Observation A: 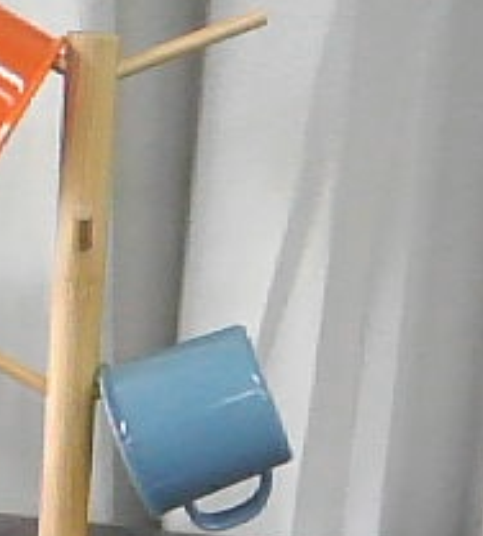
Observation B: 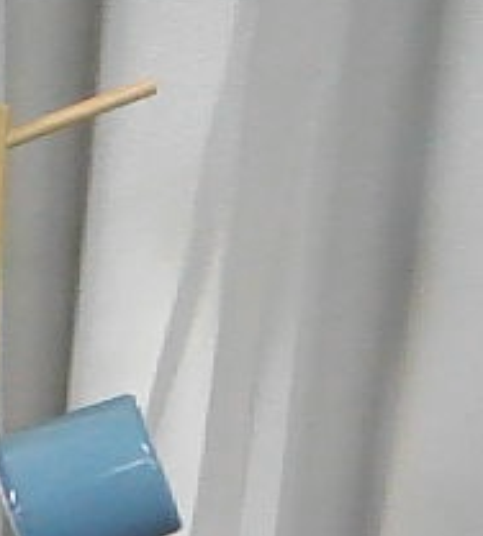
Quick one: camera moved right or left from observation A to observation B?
right
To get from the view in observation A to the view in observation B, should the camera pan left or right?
right
